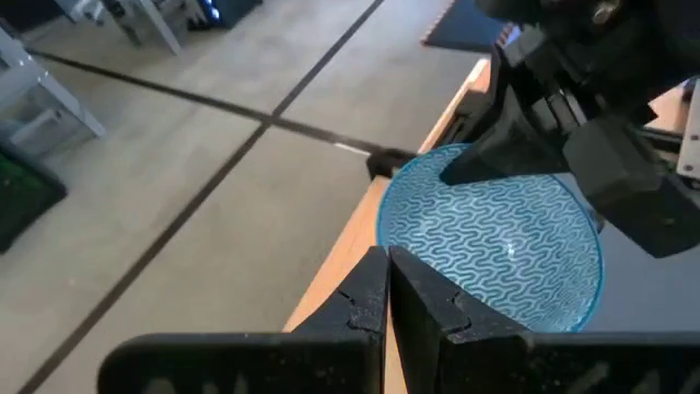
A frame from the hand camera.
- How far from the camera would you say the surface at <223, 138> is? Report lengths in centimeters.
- That's 200.3 centimeters.
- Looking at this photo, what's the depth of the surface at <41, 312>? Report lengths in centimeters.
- 148.6 centimeters from the camera.
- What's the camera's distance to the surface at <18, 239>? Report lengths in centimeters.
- Looks like 180.9 centimeters.
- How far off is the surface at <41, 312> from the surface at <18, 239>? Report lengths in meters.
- About 0.587 meters, straight-line.
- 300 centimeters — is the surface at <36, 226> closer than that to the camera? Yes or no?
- Yes.
